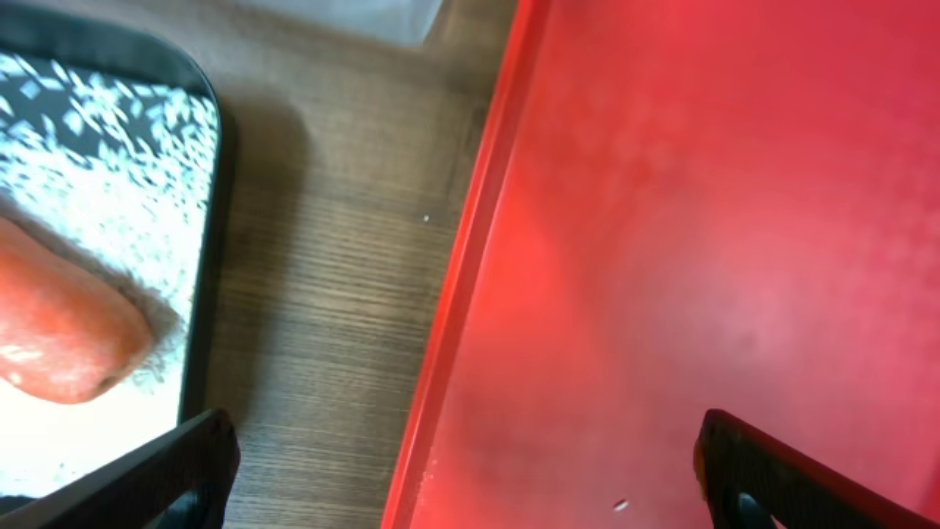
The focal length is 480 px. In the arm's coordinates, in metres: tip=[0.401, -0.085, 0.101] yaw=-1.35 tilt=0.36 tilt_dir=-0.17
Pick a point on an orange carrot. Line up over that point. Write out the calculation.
Orange carrot: pixel (59, 331)
Where the gripper would land: (431, 314)
Gap right in the image ≈ -0.119 m
Gap up in the image ≈ 0.006 m (as if seen from straight overhead; perspective puts the point's pixel below the landing spot)
Image right, in the arm's axes = (cos(yaw), sin(yaw)) = (cos(-1.35), sin(-1.35)) = (0.219, -0.976)
Image up, in the arm's axes = (-sin(yaw), cos(yaw)) = (0.976, 0.219)
Move = gap right * image right + gap up * image up = -0.119 * (0.219, -0.976) + 0.006 * (0.976, 0.219) = (-0.020, 0.117) m
New position = tip + move = (0.401, -0.085) + (-0.020, 0.117) = (0.381, 0.032) m
Distance to move = sqrt((-0.020)^2 + 0.117^2) = 0.119 m
Already lined up (within 0.02 m)? 0.119 >= 0.02, so no
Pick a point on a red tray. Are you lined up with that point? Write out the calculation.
Red tray: pixel (705, 221)
Where the gripper would land: (431, 314)
Gap right in the image ≈ 0.123 m
Gap up in the image ≈ 0.040 m
Image right, in the arm's axes = (cos(yaw), sin(yaw)) = (cos(-1.35), sin(-1.35)) = (0.219, -0.976)
Image up, in the arm's axes = (-sin(yaw), cos(yaw)) = (0.976, 0.219)
Move = gap right * image right + gap up * image up = 0.123 * (0.219, -0.976) + 0.040 * (0.976, 0.219) = (0.066, -0.111) m
New position = tip + move = (0.401, -0.085) + (0.066, -0.111) = (0.467, -0.196) m
Distance to move = sqrt(0.066^2 + (-0.111)^2) = 0.129 m
Lined up (within 0.02 m)? 0.129 >= 0.02, so no
